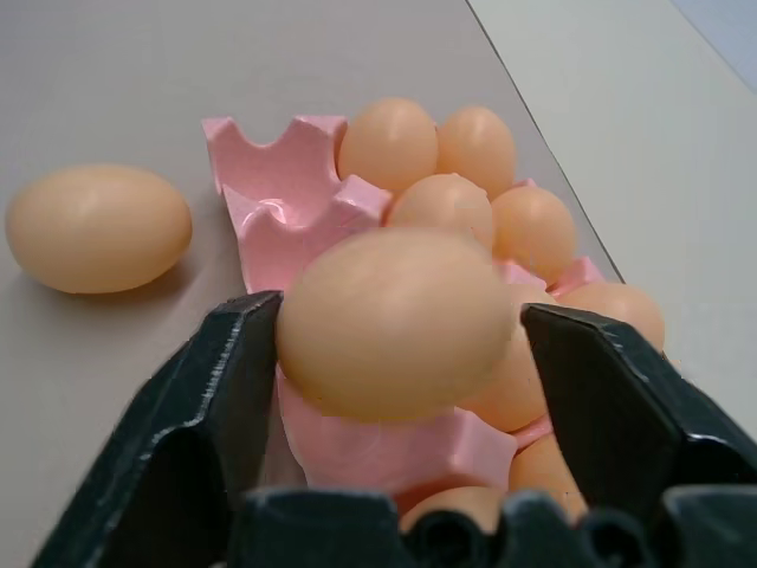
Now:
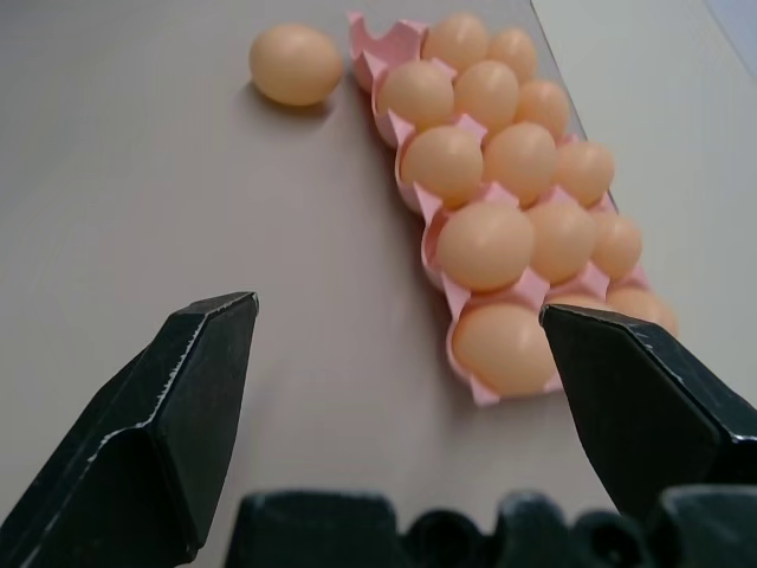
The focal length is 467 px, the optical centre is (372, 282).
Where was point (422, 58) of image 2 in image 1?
[338, 173]
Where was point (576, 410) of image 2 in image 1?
on the gripper
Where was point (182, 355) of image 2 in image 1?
on the gripper
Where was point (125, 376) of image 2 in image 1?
on the gripper
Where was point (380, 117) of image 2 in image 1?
hidden
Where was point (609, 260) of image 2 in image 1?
hidden
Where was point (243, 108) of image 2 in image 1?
[20, 313]
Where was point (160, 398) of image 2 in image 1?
on the gripper
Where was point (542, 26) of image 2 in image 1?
[511, 83]
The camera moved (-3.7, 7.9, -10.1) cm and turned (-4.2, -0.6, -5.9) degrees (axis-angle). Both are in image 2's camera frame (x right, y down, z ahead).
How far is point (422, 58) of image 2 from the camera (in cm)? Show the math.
In image 1: (338, 173)
Lens distortion: small
Corrected for the turn = (338, 173) rotated by (4.2, 0.6, 5.9) degrees = (356, 134)
Parallax in y = 134 - 58 = 76 px
Pixels from centre = 134 - 282 = -148 px
Depth = (focal length * move down - pixels from centre * move ahead) / parallax = (467 * 7.9 - (-148) * (-10.1)) / 76 = (3689.3 - 1494.8) / 76 = 2194.5 / 76 = 28.9 cm
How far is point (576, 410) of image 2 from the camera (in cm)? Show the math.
In image 1: it moves with the camera, so can't triangulate
Depth by eye ~ 8.9 cm
